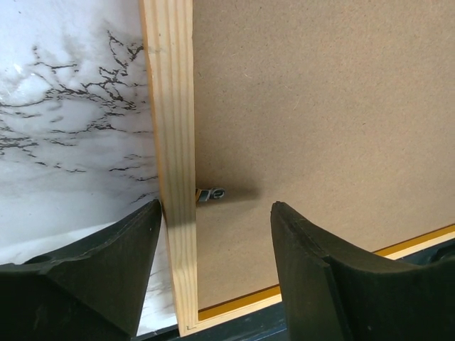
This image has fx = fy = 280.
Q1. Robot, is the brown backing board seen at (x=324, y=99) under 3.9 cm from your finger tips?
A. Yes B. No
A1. B

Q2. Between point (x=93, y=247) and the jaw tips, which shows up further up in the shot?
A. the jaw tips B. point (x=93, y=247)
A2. A

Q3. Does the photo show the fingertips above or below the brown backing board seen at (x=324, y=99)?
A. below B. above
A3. A

